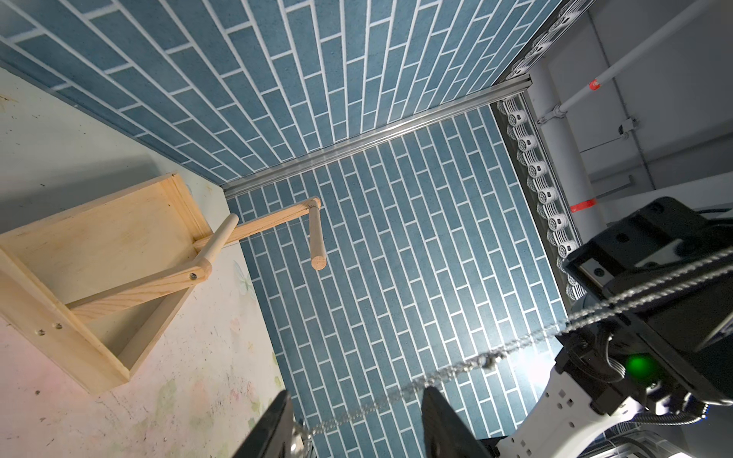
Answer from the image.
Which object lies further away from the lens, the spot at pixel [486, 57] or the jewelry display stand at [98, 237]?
spot at pixel [486, 57]
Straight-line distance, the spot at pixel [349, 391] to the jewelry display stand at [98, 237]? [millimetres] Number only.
665
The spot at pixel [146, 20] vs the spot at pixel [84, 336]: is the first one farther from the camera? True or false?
True
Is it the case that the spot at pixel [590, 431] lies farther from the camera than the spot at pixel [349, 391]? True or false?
False
